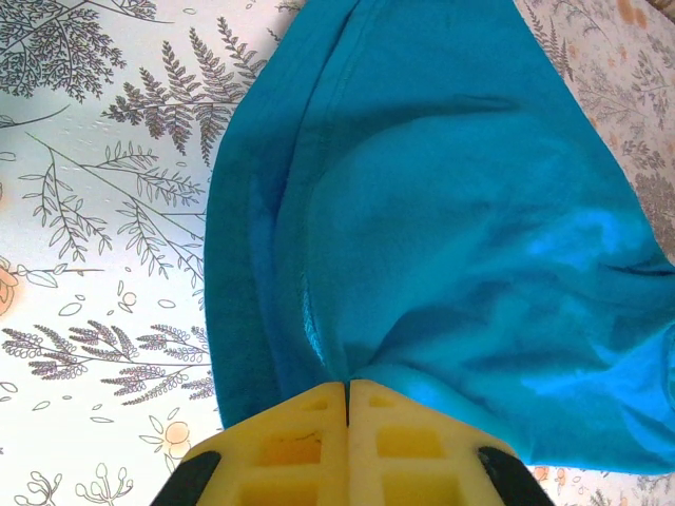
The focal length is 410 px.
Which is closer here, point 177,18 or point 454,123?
point 177,18

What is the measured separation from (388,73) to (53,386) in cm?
26.4

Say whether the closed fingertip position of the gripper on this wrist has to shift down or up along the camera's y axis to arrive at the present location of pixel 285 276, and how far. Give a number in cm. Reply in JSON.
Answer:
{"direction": "up", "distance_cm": 2.2}

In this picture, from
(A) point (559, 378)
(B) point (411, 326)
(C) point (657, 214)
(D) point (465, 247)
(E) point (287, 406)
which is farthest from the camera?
(C) point (657, 214)

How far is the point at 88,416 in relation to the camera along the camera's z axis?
177mm

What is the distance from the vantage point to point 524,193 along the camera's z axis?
328mm

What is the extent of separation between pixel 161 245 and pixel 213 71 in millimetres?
102

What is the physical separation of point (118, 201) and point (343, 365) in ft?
0.466

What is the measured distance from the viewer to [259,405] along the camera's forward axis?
0.204 meters

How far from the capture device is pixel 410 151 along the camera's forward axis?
0.276 metres

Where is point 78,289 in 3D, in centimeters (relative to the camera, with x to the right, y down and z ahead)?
(-11.7, 1.6, 18.1)

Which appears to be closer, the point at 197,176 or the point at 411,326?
the point at 197,176

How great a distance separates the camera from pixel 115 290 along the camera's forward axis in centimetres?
18.9

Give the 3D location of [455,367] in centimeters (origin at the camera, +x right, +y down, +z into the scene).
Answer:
(7.6, 7.6, 27.5)

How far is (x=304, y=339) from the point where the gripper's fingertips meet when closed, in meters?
0.116

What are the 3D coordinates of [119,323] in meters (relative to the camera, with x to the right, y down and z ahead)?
(-0.102, 0.032, 0.188)

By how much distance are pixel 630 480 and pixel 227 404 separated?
40.0cm

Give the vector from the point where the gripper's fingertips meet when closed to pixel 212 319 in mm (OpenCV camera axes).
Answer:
(-65, -2, 108)

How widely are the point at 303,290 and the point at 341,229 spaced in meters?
0.048

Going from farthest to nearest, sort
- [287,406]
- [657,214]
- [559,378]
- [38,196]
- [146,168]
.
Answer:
[657,214]
[559,378]
[146,168]
[38,196]
[287,406]

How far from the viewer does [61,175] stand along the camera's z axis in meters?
0.184

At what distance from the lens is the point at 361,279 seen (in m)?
0.242

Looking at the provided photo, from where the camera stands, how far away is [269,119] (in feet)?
0.750

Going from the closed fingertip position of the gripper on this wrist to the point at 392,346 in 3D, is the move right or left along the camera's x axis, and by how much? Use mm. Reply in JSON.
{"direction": "right", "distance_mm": 30}

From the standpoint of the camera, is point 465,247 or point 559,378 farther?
point 559,378

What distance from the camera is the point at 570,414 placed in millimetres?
323

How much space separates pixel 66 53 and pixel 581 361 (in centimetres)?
39.0
